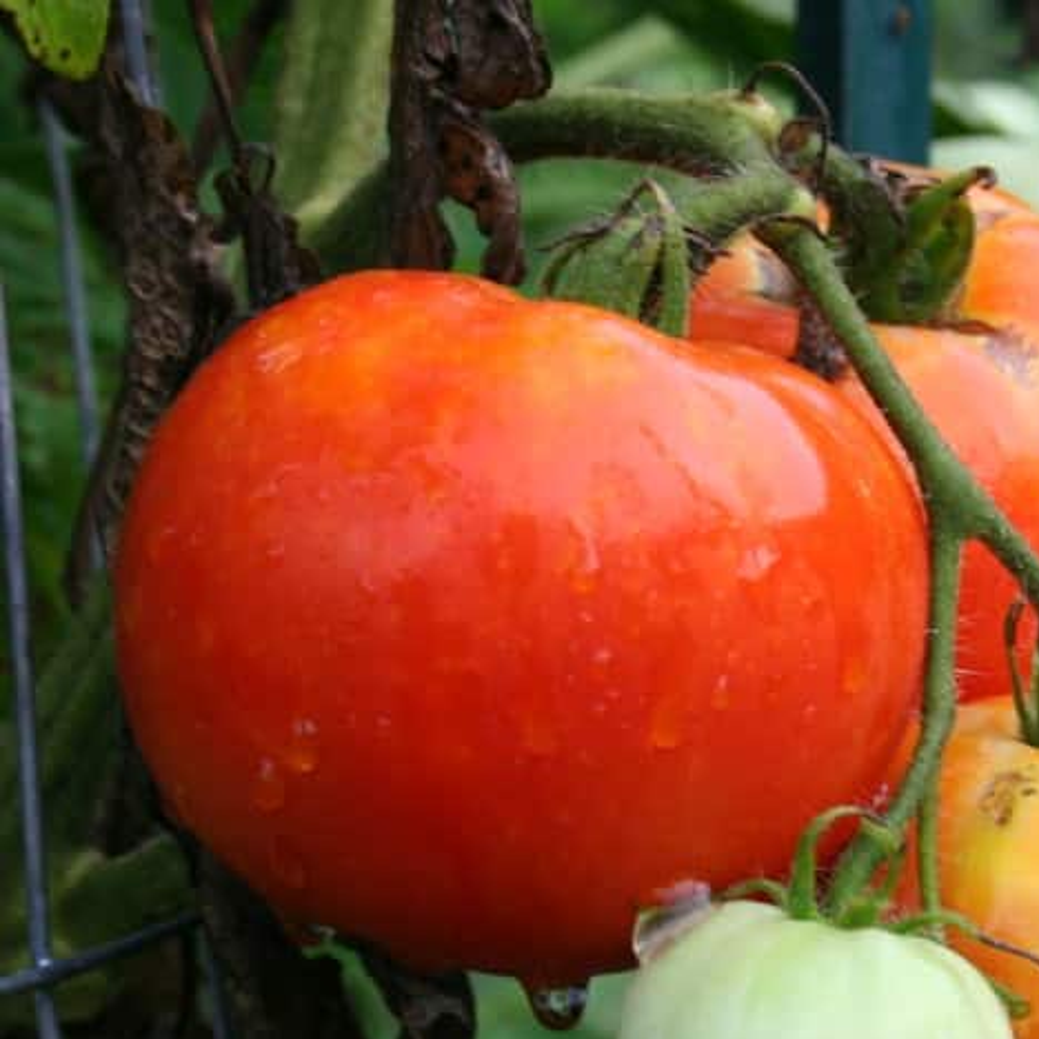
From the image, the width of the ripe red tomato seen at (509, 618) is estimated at 0.082 meters.
